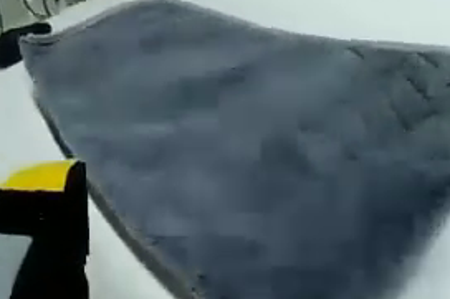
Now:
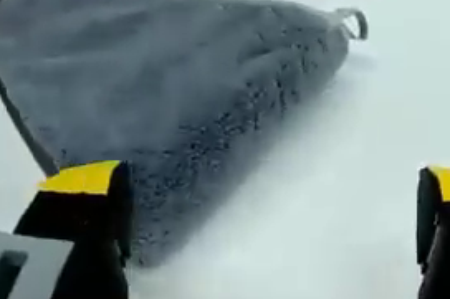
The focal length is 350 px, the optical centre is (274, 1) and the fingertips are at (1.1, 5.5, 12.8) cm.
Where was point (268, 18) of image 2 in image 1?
[423, 69]
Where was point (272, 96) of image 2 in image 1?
out of view
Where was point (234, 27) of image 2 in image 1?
[379, 79]
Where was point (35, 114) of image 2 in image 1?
[122, 196]
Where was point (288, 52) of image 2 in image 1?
out of view
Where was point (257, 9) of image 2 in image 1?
[401, 56]
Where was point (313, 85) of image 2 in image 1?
out of view
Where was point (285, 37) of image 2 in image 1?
out of view
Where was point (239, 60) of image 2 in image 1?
[402, 123]
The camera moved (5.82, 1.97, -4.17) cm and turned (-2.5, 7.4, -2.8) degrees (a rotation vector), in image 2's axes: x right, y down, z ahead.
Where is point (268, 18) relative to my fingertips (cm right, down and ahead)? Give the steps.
Same point in image 1: (423, 69)
Lens distortion: significant, but it mostly cancels in the depth
Without the rotation = (423, 69) rotated by (2.5, -7.4, 2.8) degrees = (368, 56)
Shift in x = 368 - 268 = 100 px
Pixels from centre = 368 - 274 = 94 px
Depth = (focal length × move right - pixels from centre × move ahead) / shift = (350 × 5.82 - 94 × (-4.17)) / 100 = (2037 - (-391.98)) / 100 = 2428.98 / 100 = 24.3 cm
Right of the camera = (x - centre x) × depth / focal length = (268 - 274) × 24.3 / 350 = -0.4 cm
Down from the camera = (y - centre y) × depth / focal length = (18 - 1) × 24.3 / 350 = 1.2 cm
From the fingertips = (right, down, depth) - fingertips = (-0.4, 1.2, 24.3) - (1.1, 5.5, 12.8) = (-1.5, -4.3, 11.5) cm
Is that point where the fingertips would close? no
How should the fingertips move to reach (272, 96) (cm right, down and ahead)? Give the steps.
Same point in image 1: out of view, so can't triangulate
Depth ≈ 18.5 cm
Right of the camera ≈ -0.1 cm
Down from the camera ≈ 5.2 cm
From the fingertips = (right, down, depth) - fingertips = (-0.1, 5.2, 18.5) - (1.1, 5.5, 12.8) = (-1.2, -0.3, 5.7) cm
Is that point where the fingertips would close? no
